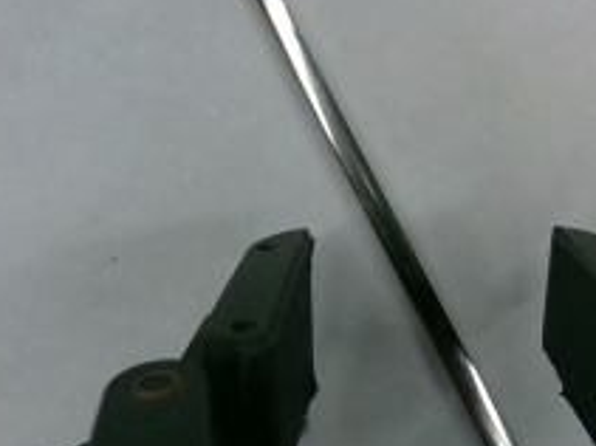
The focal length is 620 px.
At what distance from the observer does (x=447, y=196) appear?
0.380 feet

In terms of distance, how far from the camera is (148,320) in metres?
0.120

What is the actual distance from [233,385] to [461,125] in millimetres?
70

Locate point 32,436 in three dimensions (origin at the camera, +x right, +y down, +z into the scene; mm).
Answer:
(-50, 40, 122)

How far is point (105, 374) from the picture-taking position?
12.1 cm

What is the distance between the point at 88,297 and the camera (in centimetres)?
12.1

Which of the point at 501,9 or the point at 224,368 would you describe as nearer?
the point at 224,368

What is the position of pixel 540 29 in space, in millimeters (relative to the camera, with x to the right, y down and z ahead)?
(47, -37, 114)

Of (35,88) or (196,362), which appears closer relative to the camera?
(196,362)

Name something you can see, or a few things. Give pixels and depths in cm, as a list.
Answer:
- chopstick (391, 241): 11.7 cm

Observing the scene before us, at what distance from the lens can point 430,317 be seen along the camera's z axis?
11.7 cm

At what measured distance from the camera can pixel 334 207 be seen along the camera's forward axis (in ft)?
0.385

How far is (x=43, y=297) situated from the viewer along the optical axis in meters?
0.122

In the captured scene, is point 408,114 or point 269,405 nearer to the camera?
point 269,405

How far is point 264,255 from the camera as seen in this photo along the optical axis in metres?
0.091

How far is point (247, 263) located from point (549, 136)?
65mm

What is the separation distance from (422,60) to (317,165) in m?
0.028
